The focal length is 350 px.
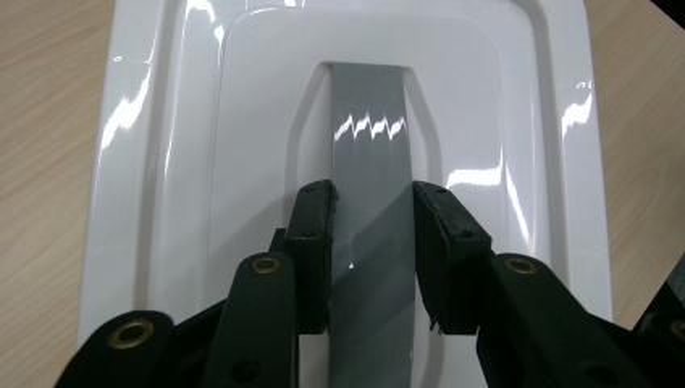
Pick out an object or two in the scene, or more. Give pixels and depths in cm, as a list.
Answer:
- glossy white plastic lid (201,162): 10.2 cm
- flat grey handle strip (372,162): 9.8 cm

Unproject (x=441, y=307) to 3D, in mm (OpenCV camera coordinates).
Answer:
(21, 24, 72)

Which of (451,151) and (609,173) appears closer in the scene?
(451,151)

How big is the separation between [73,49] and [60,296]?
19.7 cm

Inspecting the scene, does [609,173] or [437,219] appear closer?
[437,219]

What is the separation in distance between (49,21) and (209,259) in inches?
12.67

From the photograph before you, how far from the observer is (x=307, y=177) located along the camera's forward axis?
0.340 feet

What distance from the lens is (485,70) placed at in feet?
0.394

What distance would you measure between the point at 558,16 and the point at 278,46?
0.321 ft

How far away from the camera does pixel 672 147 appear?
0.336 metres

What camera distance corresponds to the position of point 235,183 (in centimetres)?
10.2

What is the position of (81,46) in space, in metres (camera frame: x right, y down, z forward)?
(-0.215, -0.122, 0.286)

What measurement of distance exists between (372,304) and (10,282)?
27.8cm

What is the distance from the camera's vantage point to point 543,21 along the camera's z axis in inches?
4.84

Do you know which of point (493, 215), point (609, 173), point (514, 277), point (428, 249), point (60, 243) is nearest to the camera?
point (514, 277)

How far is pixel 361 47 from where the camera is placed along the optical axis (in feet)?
0.370

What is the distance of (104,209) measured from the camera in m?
0.095

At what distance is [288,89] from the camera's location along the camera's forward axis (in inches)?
4.22
